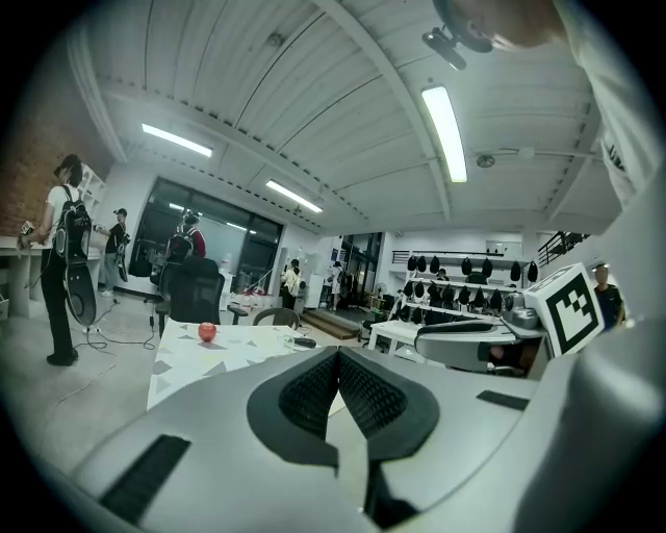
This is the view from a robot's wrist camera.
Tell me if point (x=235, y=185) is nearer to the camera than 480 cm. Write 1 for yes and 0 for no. 1
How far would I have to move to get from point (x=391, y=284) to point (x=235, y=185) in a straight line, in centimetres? approximately 569.7 cm
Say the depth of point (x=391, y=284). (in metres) approximately 5.623 m
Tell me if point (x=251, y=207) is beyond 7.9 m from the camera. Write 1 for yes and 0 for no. 0
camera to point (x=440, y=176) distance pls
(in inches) approximately 63.3 in
